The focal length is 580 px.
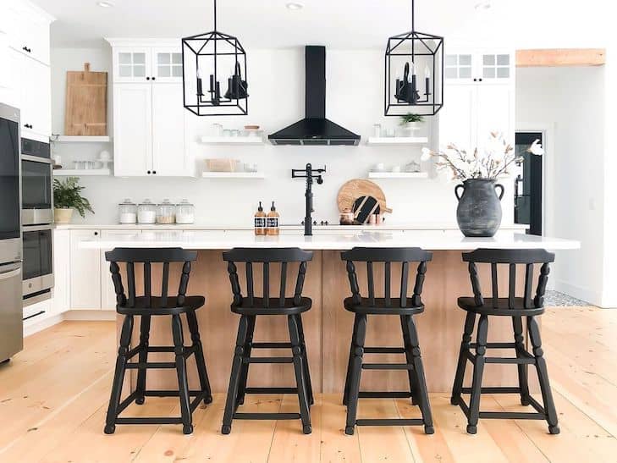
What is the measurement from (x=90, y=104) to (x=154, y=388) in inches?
151

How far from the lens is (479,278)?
3.40 m

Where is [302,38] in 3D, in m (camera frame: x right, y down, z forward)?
(-0.06, -1.94, 5.86)

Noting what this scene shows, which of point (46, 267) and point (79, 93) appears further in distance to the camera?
point (79, 93)

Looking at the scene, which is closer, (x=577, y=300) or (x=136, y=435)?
(x=136, y=435)

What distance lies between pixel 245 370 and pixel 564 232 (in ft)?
18.0

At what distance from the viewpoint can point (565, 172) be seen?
7.19 metres

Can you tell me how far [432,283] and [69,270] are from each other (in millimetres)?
3766

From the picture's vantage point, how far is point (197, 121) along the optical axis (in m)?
6.18

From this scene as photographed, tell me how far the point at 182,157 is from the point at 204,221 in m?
0.77

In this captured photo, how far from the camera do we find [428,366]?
3437 millimetres

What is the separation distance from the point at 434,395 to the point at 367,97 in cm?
375

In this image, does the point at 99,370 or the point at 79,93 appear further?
the point at 79,93

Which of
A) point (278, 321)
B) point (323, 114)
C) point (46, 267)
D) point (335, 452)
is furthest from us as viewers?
point (323, 114)

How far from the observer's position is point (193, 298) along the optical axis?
3098 mm

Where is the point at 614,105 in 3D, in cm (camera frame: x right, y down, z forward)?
(325, -134, 619)

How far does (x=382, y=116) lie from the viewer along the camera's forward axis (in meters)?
6.28

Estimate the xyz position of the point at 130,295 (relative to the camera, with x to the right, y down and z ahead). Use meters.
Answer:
(-0.88, 0.32, 2.89)

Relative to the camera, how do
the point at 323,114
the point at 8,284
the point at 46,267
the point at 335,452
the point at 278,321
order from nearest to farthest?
the point at 335,452 → the point at 278,321 → the point at 8,284 → the point at 46,267 → the point at 323,114

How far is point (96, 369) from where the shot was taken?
402cm

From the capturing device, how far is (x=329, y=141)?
5.94 m

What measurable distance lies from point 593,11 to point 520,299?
423 centimetres

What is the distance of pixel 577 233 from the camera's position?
686 cm
